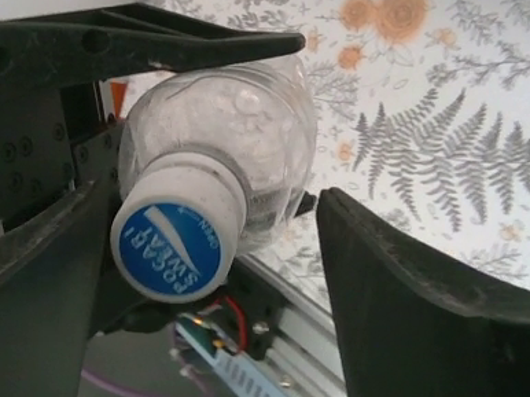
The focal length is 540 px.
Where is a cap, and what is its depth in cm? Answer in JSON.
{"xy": [176, 230], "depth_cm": 12.1}
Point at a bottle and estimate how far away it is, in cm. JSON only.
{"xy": [219, 142], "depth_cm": 16.0}
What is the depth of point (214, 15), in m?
0.605
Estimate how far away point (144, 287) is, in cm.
12.6
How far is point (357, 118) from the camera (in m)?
0.453
